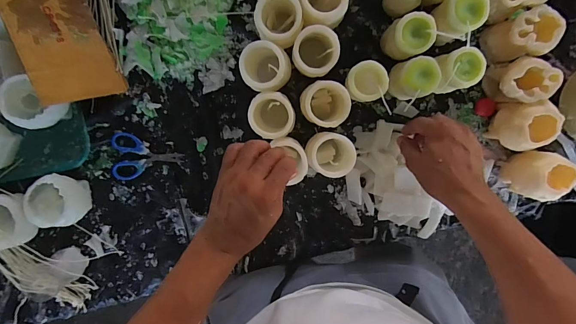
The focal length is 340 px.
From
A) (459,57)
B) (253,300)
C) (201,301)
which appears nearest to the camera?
(201,301)

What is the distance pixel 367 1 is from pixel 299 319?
0.469 metres

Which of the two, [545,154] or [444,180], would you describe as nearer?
[444,180]

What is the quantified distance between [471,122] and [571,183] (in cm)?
16.2

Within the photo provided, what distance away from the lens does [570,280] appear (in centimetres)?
32.7

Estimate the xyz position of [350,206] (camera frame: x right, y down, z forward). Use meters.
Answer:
(0.106, 0.076, 0.577)

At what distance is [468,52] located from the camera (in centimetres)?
44.1

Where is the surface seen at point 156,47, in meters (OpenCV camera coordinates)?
(-0.205, -0.178, 0.528)

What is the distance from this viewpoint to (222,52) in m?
0.538

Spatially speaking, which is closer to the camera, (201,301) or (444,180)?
(201,301)

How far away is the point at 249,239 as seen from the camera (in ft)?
1.253

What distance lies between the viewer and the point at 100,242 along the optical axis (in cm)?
57.3

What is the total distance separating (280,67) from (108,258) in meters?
0.438

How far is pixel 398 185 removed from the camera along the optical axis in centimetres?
50.9

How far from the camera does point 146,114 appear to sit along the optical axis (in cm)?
54.9

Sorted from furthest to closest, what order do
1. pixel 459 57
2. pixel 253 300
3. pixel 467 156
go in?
pixel 253 300 > pixel 459 57 > pixel 467 156

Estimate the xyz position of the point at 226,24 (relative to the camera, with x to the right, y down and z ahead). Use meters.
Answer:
(-0.097, -0.217, 0.533)

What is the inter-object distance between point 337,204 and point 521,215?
0.350 m

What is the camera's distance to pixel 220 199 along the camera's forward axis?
387 millimetres

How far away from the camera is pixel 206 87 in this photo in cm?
54.0

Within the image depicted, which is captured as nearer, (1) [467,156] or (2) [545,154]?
(1) [467,156]

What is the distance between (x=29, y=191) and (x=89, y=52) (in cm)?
22.4

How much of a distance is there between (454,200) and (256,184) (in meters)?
0.233
